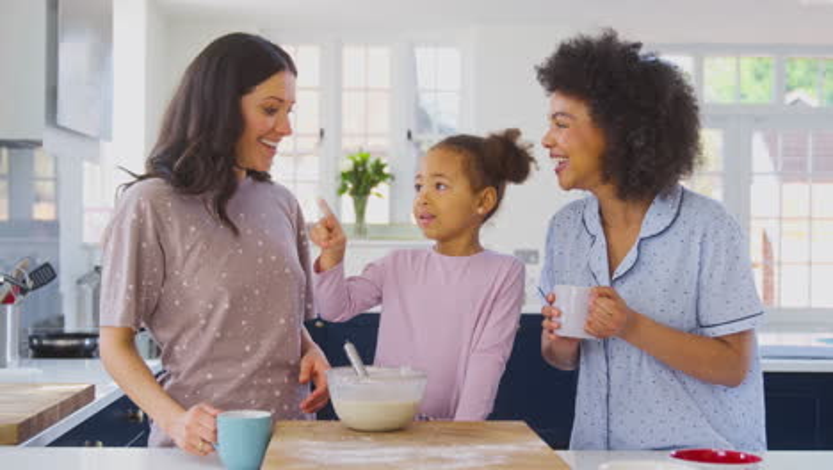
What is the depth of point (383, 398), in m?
1.409
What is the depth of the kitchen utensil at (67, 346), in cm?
323.8
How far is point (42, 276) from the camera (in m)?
3.182
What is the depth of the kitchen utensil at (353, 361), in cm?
143.6
